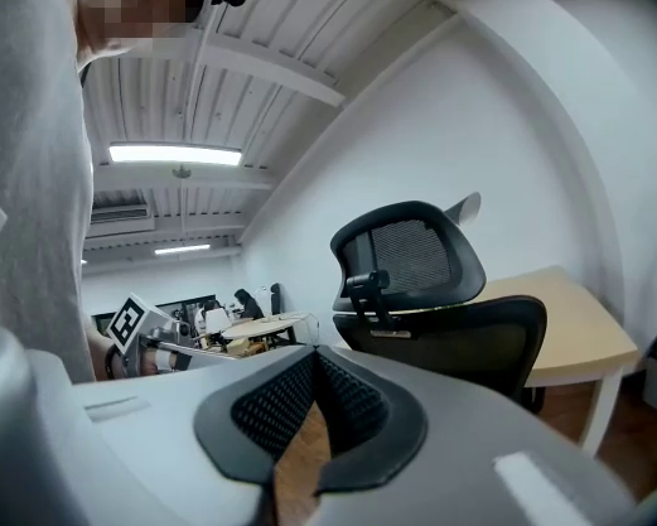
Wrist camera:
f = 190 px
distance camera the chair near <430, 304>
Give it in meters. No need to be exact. 0.3 m
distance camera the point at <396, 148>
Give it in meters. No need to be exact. 1.4 m
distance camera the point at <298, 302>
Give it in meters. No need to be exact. 2.9 m
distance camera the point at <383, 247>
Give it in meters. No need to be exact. 0.3 m
